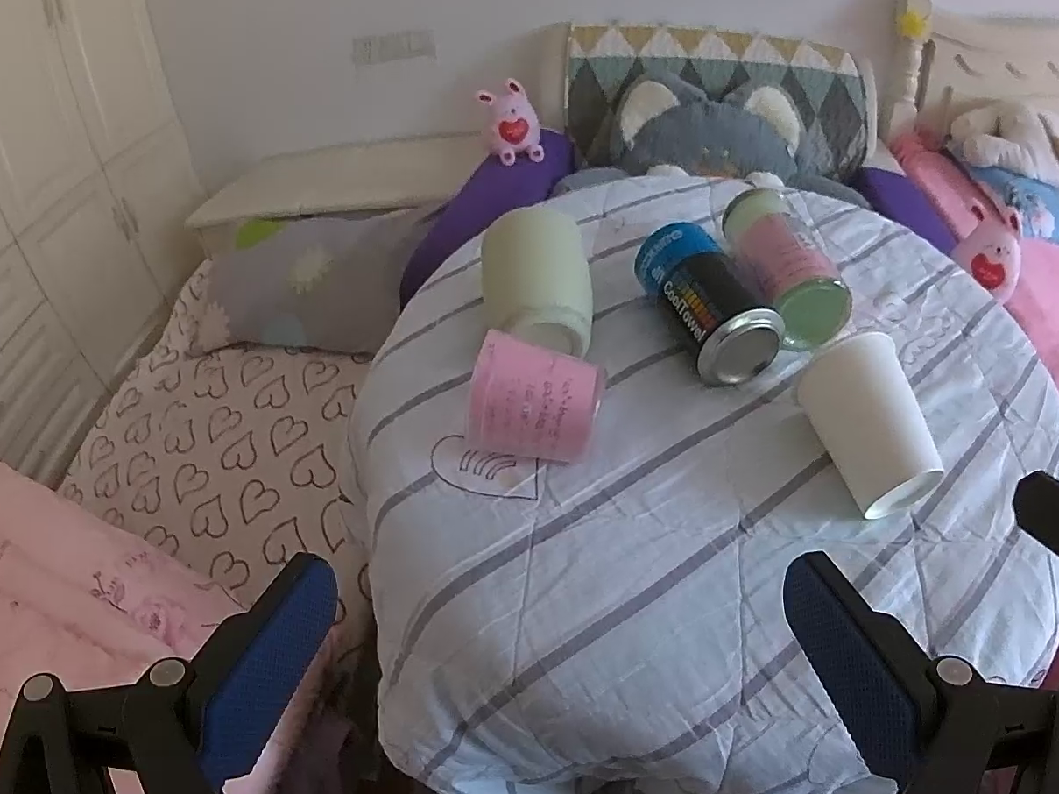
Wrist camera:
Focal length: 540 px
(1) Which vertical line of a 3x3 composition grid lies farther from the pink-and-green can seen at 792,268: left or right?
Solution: Left
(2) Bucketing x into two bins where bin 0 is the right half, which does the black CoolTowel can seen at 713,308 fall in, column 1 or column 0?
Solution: Column 0
